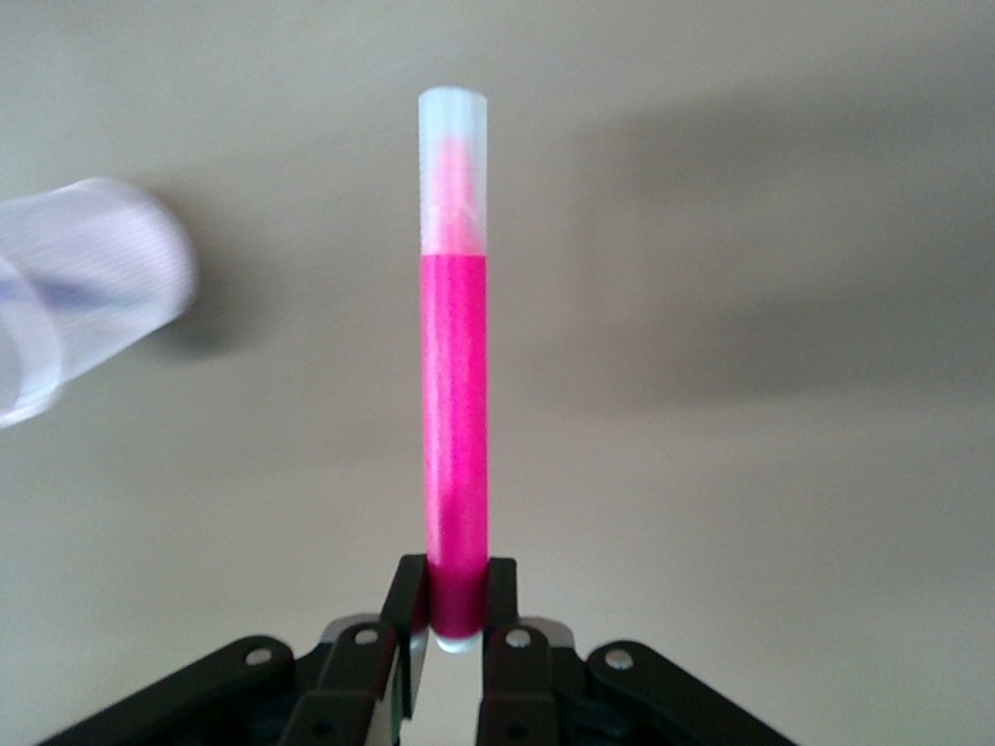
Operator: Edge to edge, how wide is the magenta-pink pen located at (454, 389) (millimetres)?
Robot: 16 mm
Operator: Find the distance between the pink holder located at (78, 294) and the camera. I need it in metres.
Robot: 0.242 m
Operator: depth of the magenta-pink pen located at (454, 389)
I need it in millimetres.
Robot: 146 mm
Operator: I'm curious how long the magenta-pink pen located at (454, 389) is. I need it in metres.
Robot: 0.136 m
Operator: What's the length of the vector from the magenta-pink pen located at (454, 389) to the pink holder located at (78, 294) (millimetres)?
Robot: 191 mm
